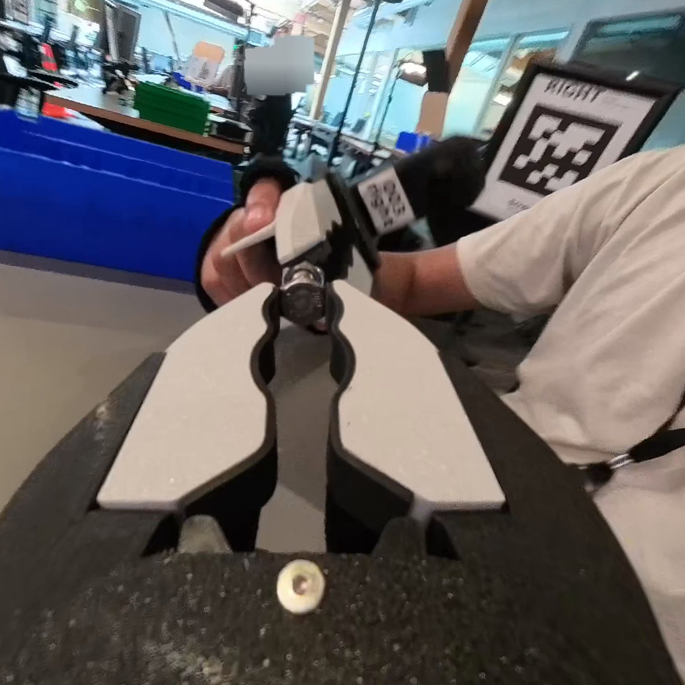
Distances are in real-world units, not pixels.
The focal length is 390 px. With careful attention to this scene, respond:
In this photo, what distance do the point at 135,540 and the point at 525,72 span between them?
3.183 feet

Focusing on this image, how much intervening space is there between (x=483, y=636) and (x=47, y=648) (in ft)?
0.162

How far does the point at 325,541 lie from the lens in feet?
0.751

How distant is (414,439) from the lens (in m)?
0.076

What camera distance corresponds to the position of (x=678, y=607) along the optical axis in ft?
1.020

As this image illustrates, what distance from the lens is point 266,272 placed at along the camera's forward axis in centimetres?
22.7

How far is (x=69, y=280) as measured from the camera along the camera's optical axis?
0.352 meters

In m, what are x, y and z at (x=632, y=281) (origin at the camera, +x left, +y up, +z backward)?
(-0.264, 0.060, -0.383)

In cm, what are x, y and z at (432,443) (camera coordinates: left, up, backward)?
(-1.6, -1.8, -7.5)

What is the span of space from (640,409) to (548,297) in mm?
148

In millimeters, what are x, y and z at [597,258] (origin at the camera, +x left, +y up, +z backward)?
(-251, 88, -410)

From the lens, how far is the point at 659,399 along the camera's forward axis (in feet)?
1.163

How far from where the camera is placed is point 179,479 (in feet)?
0.213

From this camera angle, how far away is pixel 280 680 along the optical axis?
44 mm

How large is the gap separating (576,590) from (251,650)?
43mm

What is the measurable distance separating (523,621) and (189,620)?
4.0 cm

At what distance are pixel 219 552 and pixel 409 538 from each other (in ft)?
0.091

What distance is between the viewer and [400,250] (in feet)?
5.762
